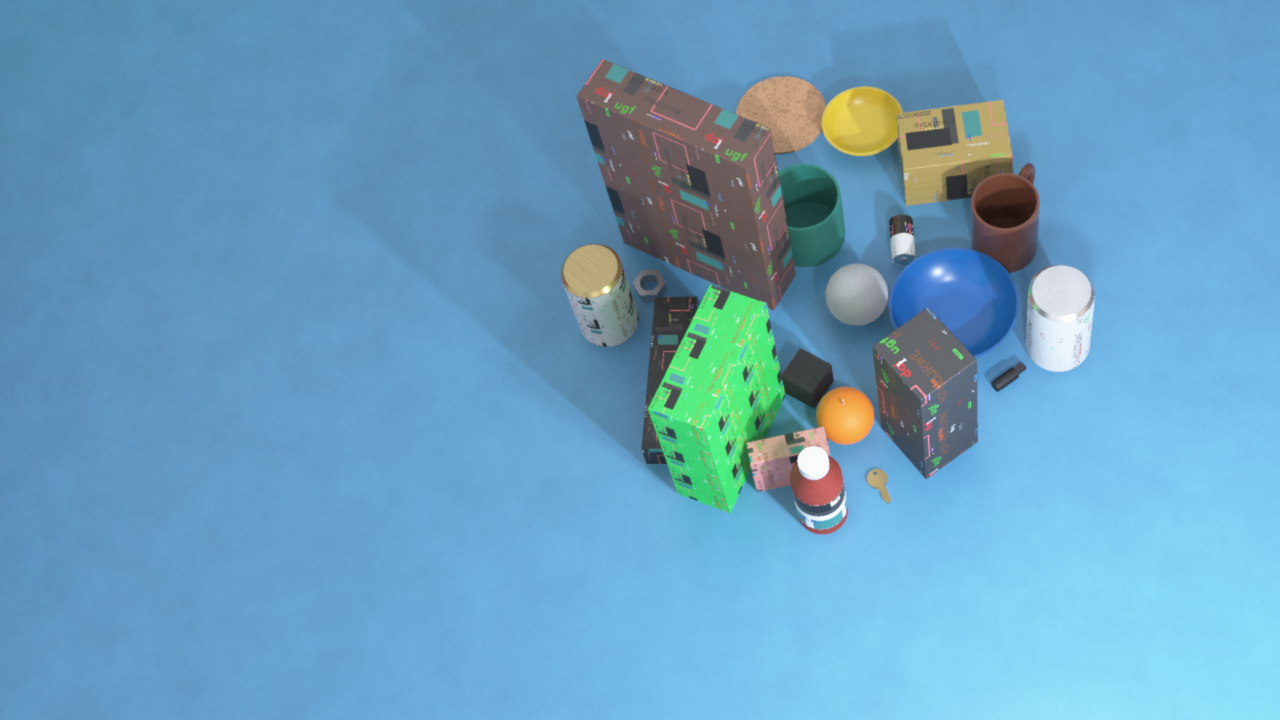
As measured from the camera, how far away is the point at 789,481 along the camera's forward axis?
2.05m

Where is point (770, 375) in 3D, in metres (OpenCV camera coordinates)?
(0.134, 0.016, 2.022)

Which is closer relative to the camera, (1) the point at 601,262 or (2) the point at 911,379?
(2) the point at 911,379

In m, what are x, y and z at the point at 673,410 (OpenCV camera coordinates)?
(0.032, 0.048, 1.883)

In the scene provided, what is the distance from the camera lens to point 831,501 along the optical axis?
6.428 ft

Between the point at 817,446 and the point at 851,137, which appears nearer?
the point at 817,446

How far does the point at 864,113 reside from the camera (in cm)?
224.7

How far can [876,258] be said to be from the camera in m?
2.16

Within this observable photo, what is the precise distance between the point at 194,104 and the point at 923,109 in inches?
34.89

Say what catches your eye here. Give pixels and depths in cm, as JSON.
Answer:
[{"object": "ball", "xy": [856, 294], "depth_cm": 207.7}, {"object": "mug", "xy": [812, 213], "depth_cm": 219.8}]

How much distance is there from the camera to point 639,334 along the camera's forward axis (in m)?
2.17

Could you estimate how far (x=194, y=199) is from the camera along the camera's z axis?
7.692 feet

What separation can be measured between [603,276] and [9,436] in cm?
72.1

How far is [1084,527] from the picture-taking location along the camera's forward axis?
1988 millimetres

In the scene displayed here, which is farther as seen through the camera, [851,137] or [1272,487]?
[851,137]

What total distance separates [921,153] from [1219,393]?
40.3 centimetres

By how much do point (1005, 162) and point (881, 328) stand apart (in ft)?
0.73

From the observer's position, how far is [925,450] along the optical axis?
6.478ft
